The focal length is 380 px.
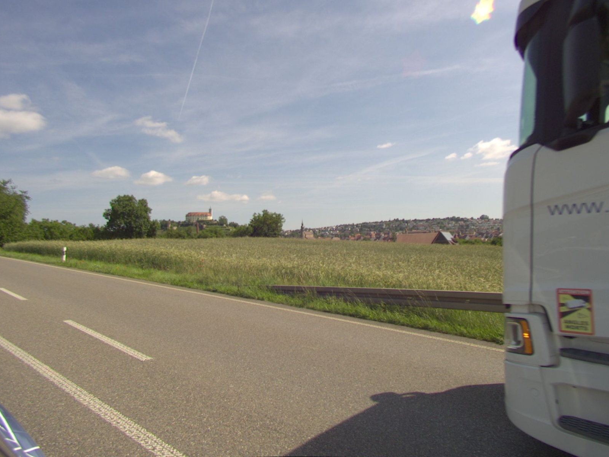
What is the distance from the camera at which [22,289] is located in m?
11.0

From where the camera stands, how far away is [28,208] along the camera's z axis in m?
74.8

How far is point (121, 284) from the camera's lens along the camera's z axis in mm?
12546

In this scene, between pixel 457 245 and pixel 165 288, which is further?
pixel 457 245

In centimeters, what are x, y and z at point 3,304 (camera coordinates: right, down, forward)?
(-669, 164, 840)

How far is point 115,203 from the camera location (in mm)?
70683

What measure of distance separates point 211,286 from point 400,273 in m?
6.62

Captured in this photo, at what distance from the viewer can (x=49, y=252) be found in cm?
3052

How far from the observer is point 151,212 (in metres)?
73.7

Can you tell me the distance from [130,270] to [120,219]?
179 feet

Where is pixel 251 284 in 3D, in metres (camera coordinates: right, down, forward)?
(-1.45, 1.47, 10.28)

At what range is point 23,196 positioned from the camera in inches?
2942

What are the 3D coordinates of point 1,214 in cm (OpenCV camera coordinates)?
(-4725, -207, 5891)

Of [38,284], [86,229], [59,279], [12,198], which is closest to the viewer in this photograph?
[38,284]

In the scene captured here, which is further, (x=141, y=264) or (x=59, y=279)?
(x=141, y=264)

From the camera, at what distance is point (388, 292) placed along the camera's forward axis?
1133 cm

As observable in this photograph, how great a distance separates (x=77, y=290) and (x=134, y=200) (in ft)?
213

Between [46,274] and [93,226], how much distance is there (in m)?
58.1

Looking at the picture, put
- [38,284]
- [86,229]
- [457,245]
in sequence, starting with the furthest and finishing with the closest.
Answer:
[86,229], [457,245], [38,284]

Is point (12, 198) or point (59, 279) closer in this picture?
point (59, 279)

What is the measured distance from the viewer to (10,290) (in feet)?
35.7

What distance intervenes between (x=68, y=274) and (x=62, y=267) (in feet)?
16.2

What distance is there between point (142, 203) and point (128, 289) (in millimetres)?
65901
